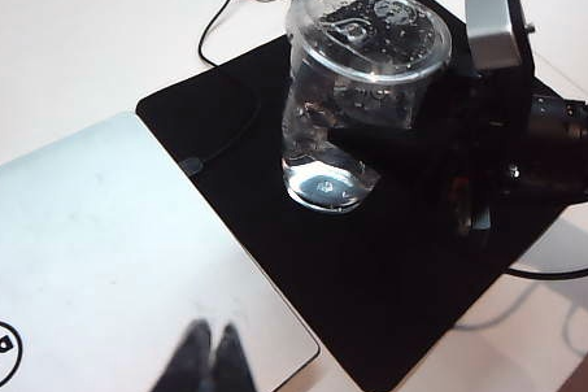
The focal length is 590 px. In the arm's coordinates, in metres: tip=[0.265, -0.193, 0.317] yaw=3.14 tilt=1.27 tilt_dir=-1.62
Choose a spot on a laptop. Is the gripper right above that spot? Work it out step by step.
Laptop: pixel (40, 288)
Where the gripper would land: below the image
Error right in the image ≈ -0.098 m
Error up in the image ≈ 0.134 m
Image right, in the arm's axes = (cos(yaw), sin(yaw)) = (cos(3.14), sin(3.14)) = (-1.000, 0.002)
Image up, in the arm's axes = (-sin(yaw), cos(yaw)) = (-0.002, -1.000)
Move = error right × image right + error up × image up = -0.098 × (-1.000, 0.002) + 0.134 × (-0.002, -1.000) = (0.098, -0.134) m
Goal = tip + move = (0.265, -0.193) + (0.098, -0.134) = (0.363, -0.327) m
Length of the move = √(0.098² + (-0.134)²) = 0.166 m
Lined up (within 0.02 m)? 0.166 ≥ 0.02, so no
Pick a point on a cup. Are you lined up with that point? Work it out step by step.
Cup: pixel (369, 48)
Where the gripper would land: below the image
Error right in the image ≈ 0.079 m
Error up in the image ≈ 0.217 m
Image right, in the arm's axes = (cos(yaw), sin(yaw)) = (cos(3.14), sin(3.14)) = (-1.000, 0.002)
Image up, in the arm's axes = (-sin(yaw), cos(yaw)) = (-0.002, -1.000)
Move = error right × image right + error up × image up = 0.079 × (-1.000, 0.002) + 0.217 × (-0.002, -1.000) = (-0.079, -0.217) m
Goal = tip + move = (0.265, -0.193) + (-0.079, -0.217) = (0.186, -0.410) m
Length of the move = √((-0.079)² + (-0.217)²) = 0.231 m
Lined up (within 0.02 m)? 0.231 ≥ 0.02, so no
